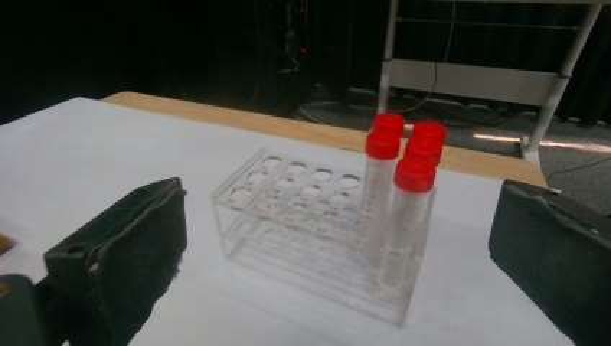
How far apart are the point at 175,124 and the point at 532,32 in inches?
74.23

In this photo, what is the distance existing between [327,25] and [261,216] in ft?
6.14

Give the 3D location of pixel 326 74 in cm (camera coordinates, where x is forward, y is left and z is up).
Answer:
(201.9, -13.9, 63.3)

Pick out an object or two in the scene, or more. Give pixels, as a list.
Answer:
- clear plastic rack (310,222)

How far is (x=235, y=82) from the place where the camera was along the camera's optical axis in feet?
5.25

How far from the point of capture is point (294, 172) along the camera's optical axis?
26.6 cm

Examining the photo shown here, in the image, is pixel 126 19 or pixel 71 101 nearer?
pixel 71 101

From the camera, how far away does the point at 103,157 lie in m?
0.42

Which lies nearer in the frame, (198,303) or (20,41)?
(198,303)

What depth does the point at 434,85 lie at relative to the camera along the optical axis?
5.109 ft

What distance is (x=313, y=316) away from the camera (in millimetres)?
231

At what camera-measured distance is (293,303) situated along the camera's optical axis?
9.46 inches

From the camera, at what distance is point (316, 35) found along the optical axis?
2056 millimetres

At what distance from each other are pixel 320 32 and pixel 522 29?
3.641 ft

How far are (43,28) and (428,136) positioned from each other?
1419mm

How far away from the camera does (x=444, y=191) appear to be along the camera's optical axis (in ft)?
1.14

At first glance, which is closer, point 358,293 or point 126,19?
point 358,293

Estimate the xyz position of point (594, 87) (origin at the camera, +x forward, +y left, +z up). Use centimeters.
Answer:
(166.5, -154.8, 45.5)
